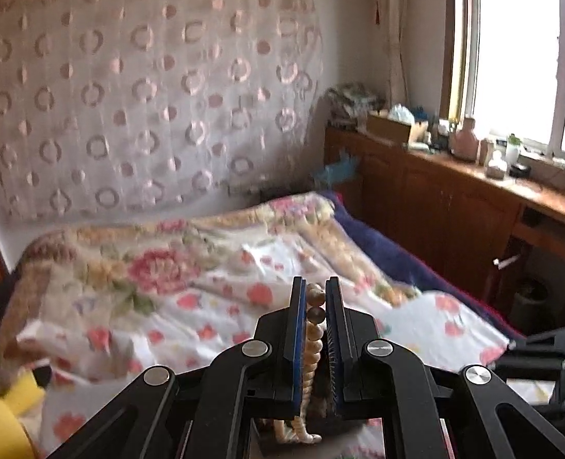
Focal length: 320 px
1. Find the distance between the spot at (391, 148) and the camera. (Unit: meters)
1.723
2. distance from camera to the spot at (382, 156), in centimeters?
181.2
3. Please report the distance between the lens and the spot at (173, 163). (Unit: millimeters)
1923
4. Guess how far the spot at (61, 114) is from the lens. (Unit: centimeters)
146.3
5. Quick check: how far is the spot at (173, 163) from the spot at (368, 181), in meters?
1.260
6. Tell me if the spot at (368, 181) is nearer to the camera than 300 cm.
yes
